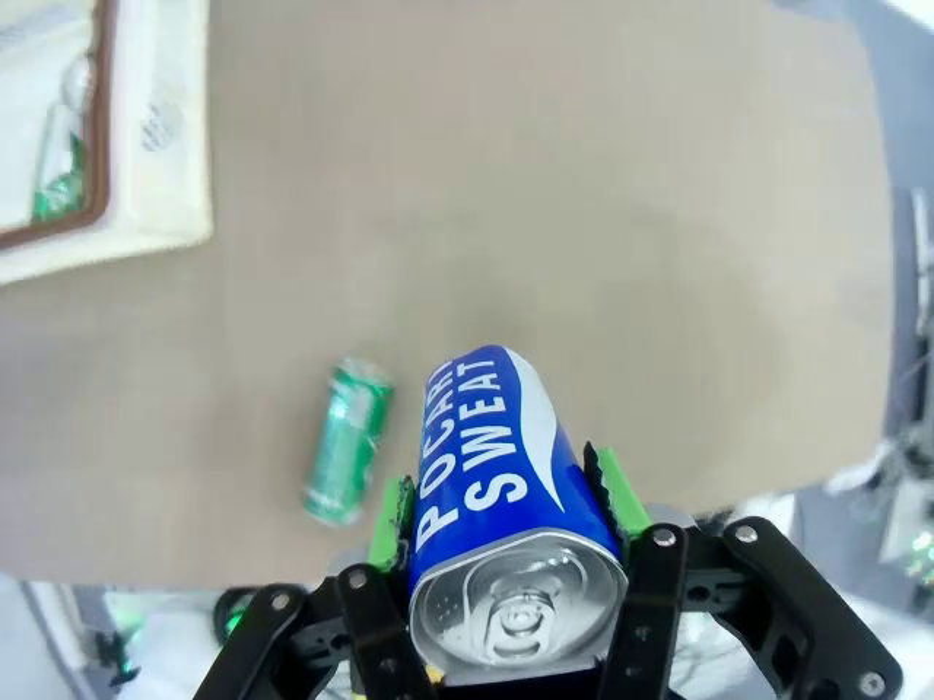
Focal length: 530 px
As the crow flies, the held can at pixel (348,442) to the basket at pixel (153,177) is 25.2 centimeters.
The real-world width of the held can is close to 4.9 centimeters.
End to end, the held can spans about 14.2 centimeters.
The depth of the held can is 42.0 centimeters.
Looking through the camera, the basket is about 29.3 centimeters away.
